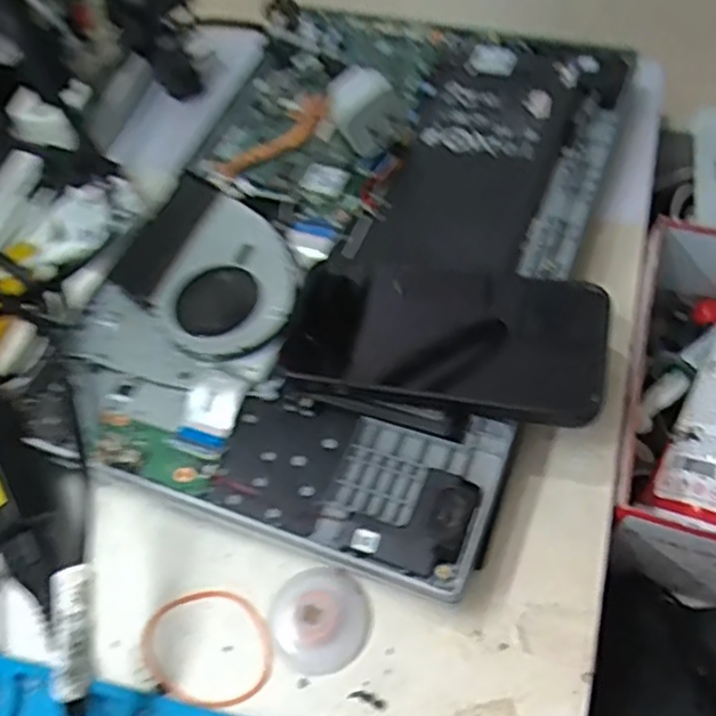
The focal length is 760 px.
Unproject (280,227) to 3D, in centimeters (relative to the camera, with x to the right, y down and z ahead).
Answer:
(-4.4, -7.4, 43.0)

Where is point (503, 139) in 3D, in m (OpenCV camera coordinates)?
(0.084, -0.126, 0.445)

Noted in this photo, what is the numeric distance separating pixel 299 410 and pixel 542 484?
0.119 meters

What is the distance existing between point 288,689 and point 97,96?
0.395 meters

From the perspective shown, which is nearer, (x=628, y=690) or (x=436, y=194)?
(x=628, y=690)

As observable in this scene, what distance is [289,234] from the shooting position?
42.6 cm

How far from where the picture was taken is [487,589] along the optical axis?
32.4 cm

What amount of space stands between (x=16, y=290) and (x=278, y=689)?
10.81 inches

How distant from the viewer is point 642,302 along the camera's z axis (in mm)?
395

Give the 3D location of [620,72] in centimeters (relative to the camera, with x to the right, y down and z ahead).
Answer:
(16.1, -17.5, 47.5)

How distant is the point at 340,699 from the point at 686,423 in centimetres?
21.4

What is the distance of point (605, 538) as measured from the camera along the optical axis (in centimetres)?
33.4

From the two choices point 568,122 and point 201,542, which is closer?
point 201,542

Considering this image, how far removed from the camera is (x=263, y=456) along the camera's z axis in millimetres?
350

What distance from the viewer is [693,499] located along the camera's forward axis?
367 mm

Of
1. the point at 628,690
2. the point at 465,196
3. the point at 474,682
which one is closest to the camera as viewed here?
the point at 474,682

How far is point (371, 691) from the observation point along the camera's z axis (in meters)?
0.305

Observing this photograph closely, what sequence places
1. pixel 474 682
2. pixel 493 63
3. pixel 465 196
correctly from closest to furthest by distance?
1. pixel 474 682
2. pixel 465 196
3. pixel 493 63

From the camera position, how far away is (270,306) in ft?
1.293

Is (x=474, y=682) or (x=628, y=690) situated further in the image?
(x=628, y=690)

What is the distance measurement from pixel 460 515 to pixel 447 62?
1.054 feet

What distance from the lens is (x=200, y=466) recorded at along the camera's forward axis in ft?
1.140

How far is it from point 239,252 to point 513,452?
182mm
